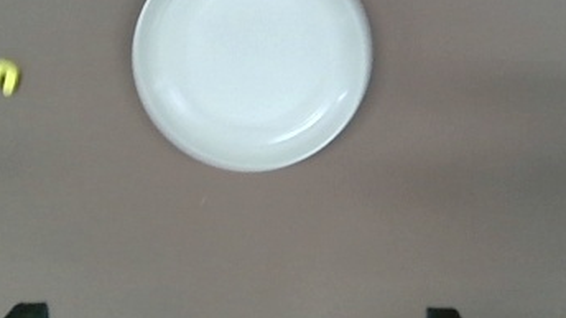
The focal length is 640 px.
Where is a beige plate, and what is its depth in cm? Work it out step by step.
Position in the image: (250, 53)
Endpoints: (132, 54), (372, 54)
Size in the image = 372 - 132 = 240 px
True size ≈ 20.4 cm
Depth = focal length × true size / size in the image = 640 × 20.4 / 240 = 54.4 cm
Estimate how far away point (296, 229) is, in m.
0.608
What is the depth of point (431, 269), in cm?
61.6
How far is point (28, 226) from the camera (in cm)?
61.2
